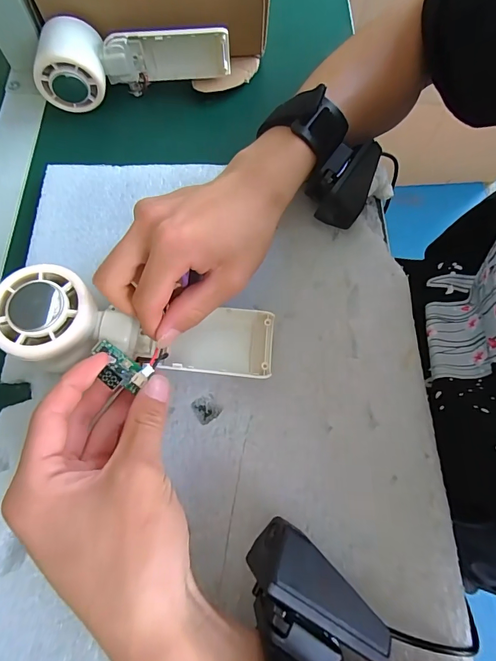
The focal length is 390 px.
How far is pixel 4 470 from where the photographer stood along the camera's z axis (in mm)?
246

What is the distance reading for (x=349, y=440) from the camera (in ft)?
0.84

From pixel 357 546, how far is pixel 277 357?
11.6cm

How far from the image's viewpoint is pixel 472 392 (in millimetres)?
290

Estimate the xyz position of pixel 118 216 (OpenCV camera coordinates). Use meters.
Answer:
(-0.104, -0.093, 0.294)

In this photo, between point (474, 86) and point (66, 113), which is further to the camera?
point (66, 113)

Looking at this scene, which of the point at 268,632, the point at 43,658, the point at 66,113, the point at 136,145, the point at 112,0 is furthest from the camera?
the point at 136,145

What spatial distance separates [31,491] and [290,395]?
154 mm

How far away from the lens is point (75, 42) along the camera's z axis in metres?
0.29

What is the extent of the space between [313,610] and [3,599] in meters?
0.17

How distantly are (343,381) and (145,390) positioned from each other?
0.13 metres

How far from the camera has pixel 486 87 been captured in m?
0.25

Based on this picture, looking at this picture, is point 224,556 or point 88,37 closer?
point 224,556

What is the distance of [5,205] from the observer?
1.018 ft

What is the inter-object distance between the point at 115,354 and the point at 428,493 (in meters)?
0.20

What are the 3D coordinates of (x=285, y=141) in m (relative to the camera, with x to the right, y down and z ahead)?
(0.025, -0.128, 0.247)

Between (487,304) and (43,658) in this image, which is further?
(487,304)

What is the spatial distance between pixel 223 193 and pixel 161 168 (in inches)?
4.50

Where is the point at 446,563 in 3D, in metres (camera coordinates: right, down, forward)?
(0.112, 0.129, 0.244)

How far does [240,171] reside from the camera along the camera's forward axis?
233mm

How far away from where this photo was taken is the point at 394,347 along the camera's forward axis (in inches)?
10.64

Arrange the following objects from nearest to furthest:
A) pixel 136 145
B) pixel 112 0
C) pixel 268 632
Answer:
pixel 268 632, pixel 112 0, pixel 136 145

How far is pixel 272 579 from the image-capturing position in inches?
7.53
